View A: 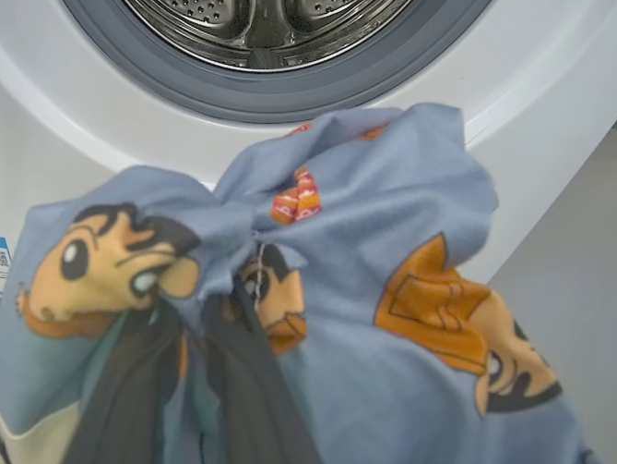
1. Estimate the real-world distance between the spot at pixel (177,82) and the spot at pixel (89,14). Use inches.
3.1in
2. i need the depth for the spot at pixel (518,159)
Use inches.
15.5in
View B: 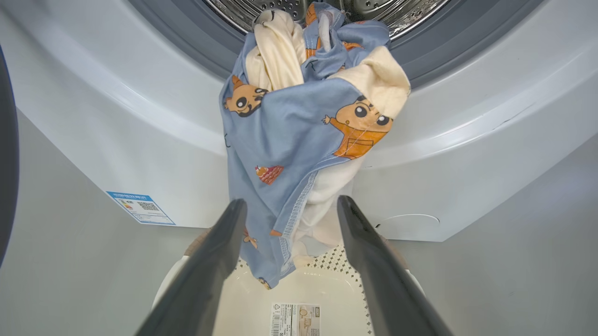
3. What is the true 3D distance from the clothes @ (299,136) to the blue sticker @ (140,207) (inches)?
13.3in
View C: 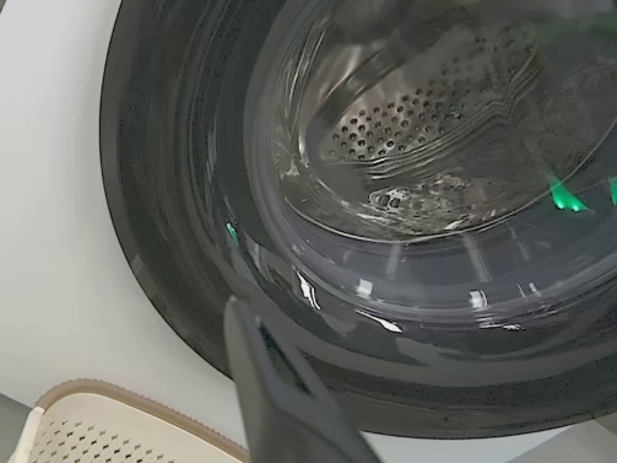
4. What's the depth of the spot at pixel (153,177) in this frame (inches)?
13.9in
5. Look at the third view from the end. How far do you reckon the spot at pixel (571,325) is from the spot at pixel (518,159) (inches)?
15.4in
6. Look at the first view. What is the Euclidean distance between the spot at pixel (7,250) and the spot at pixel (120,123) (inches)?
8.0in
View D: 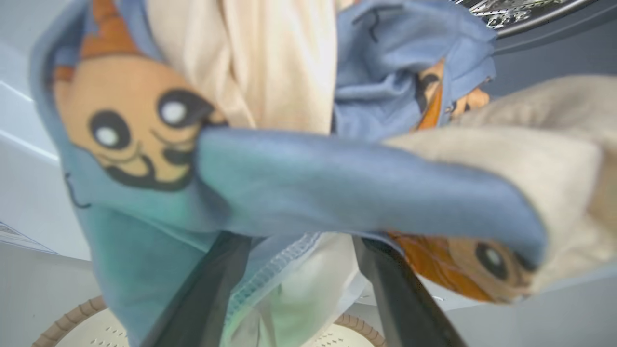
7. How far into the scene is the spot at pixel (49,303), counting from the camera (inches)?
9.1in
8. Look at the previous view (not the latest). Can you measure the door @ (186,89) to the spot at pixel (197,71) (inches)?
0.4in
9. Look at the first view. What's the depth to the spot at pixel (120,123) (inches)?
13.2in
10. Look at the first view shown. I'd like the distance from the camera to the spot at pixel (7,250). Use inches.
16.2in
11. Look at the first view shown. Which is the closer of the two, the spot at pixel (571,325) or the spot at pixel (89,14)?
The spot at pixel (89,14)
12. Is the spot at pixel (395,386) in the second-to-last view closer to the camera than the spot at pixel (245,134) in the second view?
No
